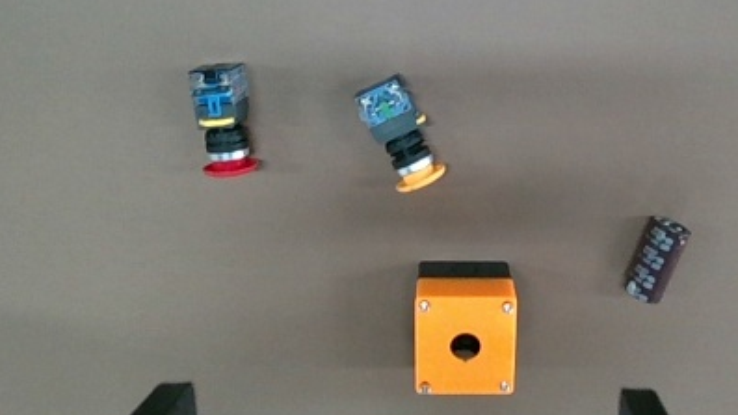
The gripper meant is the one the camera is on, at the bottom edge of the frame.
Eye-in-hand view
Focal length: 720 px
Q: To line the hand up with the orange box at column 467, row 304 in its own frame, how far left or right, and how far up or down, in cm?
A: Move 1.8 centimeters right and 9.3 centimeters down.
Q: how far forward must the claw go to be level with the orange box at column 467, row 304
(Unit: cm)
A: Roughly 33.7 centimeters ahead of the tips.
